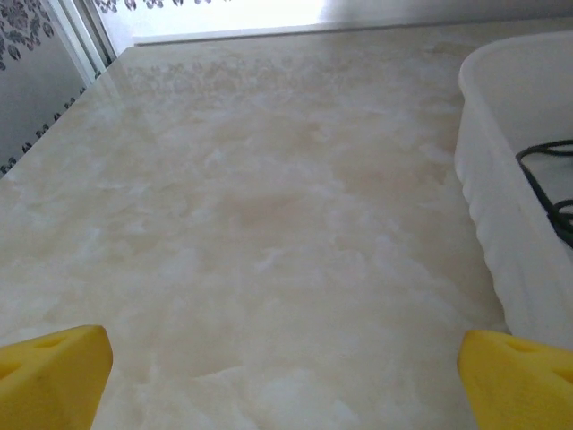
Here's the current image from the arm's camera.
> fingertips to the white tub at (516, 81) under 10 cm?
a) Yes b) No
b
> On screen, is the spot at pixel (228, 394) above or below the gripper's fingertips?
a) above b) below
b
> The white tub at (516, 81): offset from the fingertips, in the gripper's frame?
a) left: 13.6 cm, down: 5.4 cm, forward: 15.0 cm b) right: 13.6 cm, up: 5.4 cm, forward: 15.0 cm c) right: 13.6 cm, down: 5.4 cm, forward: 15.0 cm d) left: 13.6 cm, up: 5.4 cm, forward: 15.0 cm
b
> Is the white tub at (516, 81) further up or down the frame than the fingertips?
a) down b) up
b
